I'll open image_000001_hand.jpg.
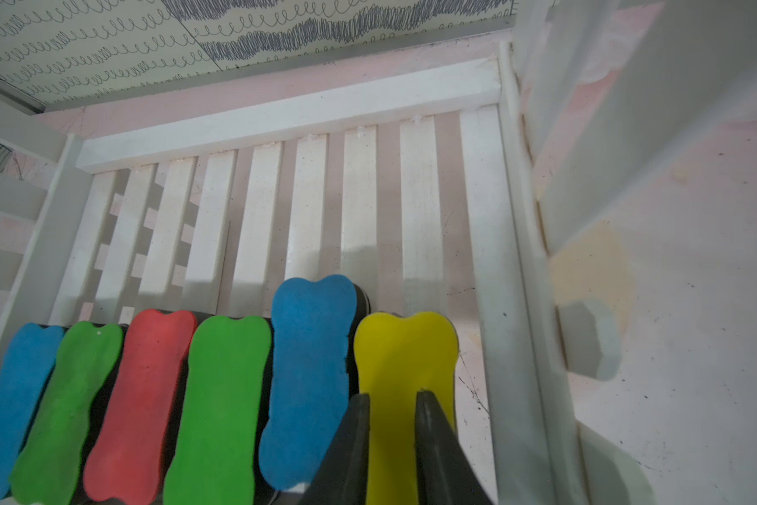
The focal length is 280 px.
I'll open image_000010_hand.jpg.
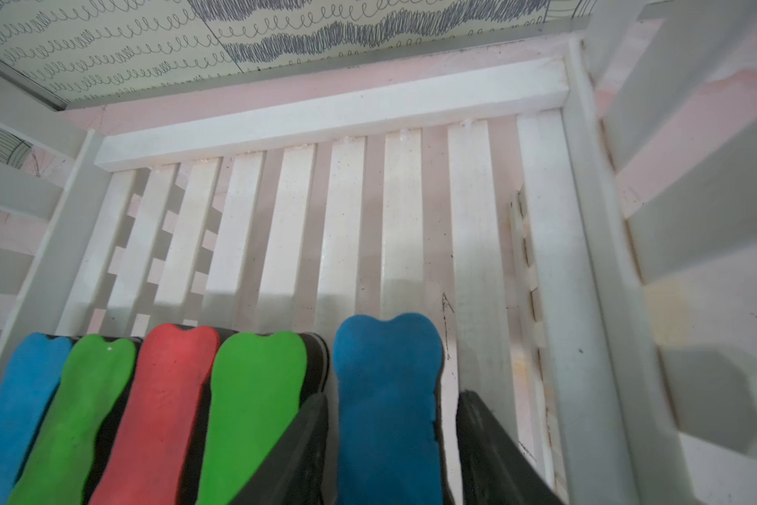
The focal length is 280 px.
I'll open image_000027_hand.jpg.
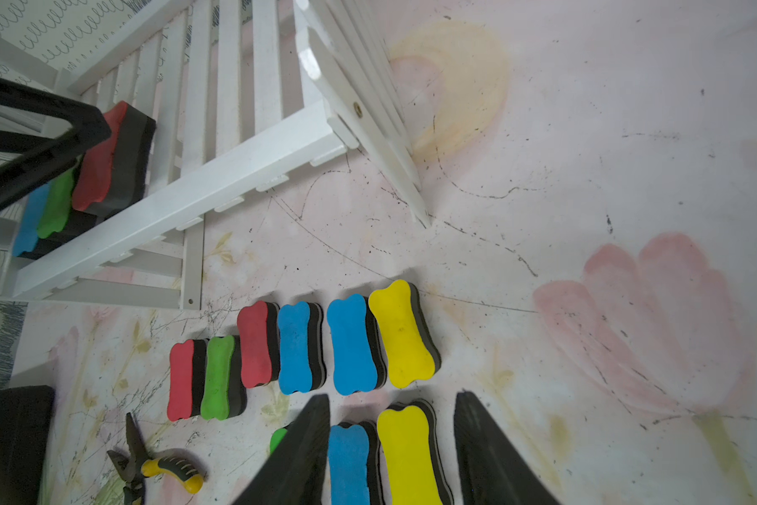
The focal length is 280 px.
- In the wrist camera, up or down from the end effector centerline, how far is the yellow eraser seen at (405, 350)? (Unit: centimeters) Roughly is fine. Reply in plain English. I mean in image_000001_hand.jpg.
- A correction of 1 centimeter up.
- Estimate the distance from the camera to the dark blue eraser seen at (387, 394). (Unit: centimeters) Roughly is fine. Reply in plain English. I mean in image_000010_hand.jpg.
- Approximately 9 centimeters.
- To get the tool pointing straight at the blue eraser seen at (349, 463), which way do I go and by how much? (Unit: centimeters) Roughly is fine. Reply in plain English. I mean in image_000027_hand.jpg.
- Jog 3 centimeters left and 14 centimeters down.
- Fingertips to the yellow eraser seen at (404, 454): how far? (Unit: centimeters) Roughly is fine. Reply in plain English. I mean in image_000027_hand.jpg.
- That's about 13 centimeters.
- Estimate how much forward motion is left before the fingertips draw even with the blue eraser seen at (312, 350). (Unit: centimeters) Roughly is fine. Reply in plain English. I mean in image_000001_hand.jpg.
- About 2 centimeters.
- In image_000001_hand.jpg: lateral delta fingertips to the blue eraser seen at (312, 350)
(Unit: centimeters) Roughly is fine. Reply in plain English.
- For the blue eraser seen at (312, 350): 3 centimeters left.
